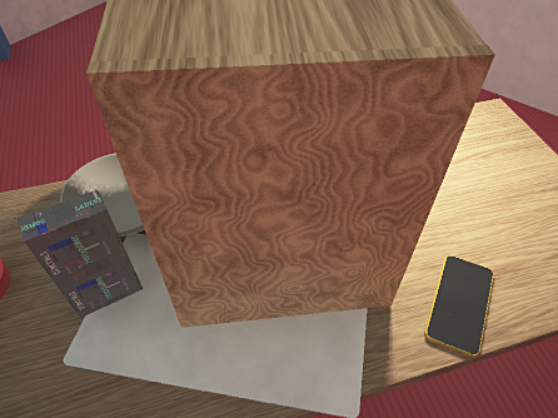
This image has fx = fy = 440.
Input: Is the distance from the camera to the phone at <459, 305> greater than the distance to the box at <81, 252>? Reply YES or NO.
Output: YES.
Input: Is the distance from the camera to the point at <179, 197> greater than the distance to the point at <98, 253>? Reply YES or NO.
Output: NO.
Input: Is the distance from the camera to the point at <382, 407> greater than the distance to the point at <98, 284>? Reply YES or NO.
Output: YES.
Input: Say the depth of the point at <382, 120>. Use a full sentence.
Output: The camera is separated from the point at <382, 120> by 15.2 inches.
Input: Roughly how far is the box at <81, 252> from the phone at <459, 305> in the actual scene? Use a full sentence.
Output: The Euclidean distance from the box at <81, 252> to the phone at <459, 305> measures 20.8 inches.
